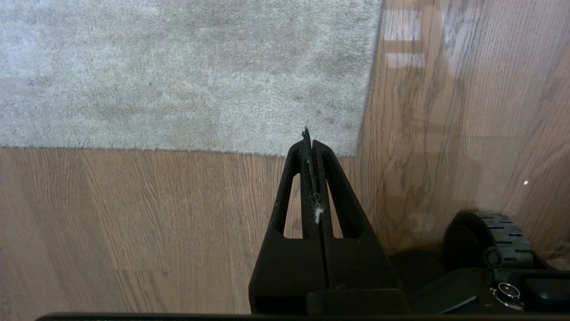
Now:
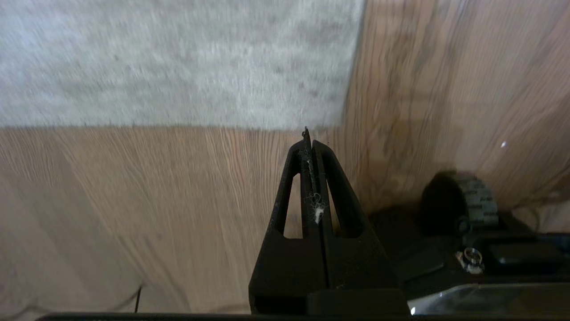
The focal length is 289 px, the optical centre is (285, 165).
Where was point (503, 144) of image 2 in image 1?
[525, 182]
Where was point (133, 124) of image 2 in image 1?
[156, 147]
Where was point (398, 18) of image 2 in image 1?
[408, 53]
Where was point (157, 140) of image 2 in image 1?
[177, 165]
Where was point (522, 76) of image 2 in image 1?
[534, 111]
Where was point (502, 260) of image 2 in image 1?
[544, 295]
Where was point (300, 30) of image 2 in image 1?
[318, 61]
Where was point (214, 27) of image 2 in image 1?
[241, 58]
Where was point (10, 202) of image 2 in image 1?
[25, 226]
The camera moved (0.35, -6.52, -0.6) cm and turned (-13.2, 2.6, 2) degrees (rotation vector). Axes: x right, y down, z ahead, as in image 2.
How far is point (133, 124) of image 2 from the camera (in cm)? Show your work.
Same point in image 1: (156, 147)
Lens distortion: small
Without the rotation = (156, 147) rotated by (13.2, -2.6, -2) degrees = (132, 82)
Disparity in y = 82 - 124 = -42 px
Pixels from centre = 82 - 165 = -83 px
Depth = (focal length * move down - pixels from centre * move ahead) / disparity = (289 * (-6.52) - (-83) * (-0.6)) / (-42) = (-1884.28 - 49.8) / (-42) = -1934.08 / (-42) = 46.0 cm
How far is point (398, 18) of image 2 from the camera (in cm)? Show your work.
Same point in image 1: (408, 53)
Lens distortion: small
Without the rotation = (408, 53) rotated by (13.2, -2.6, -2) degrees = (402, -34)
Disparity in y = -34 - 18 = -52 px
Pixels from centre = -34 - 165 = -199 px
Depth = (focal length * move down - pixels from centre * move ahead) / disparity = (289 * (-6.52) - (-199) * (-0.6)) / (-52) = (-1884.28 - 119.4) / (-52) = -2003.68 / (-52) = 38.5 cm
